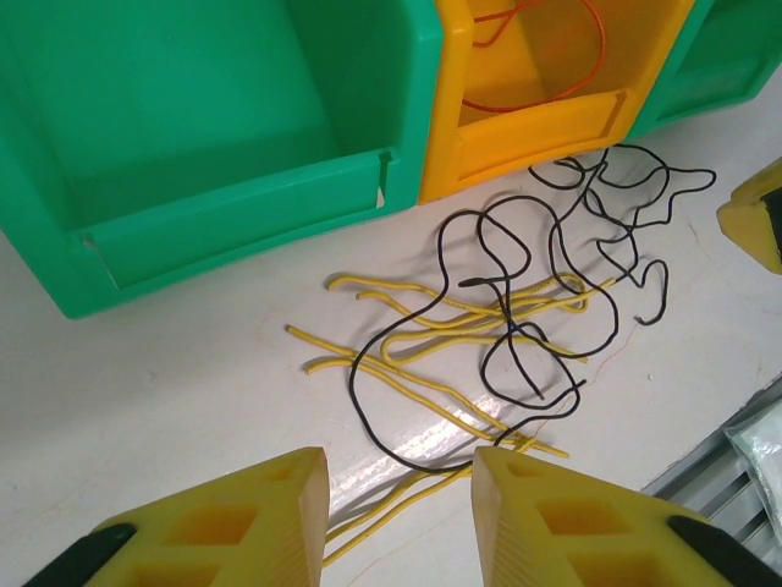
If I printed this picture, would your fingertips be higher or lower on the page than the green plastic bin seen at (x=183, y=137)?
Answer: lower
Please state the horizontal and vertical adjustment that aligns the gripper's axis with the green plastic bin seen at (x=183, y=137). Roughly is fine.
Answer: 79 millimeters left, 47 millimeters up
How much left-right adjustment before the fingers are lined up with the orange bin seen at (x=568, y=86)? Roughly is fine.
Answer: 84 millimeters right
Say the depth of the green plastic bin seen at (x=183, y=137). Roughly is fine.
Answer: about 176 millimeters
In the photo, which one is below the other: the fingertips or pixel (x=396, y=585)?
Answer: pixel (x=396, y=585)
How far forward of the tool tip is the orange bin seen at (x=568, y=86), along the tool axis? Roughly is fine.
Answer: about 187 millimeters
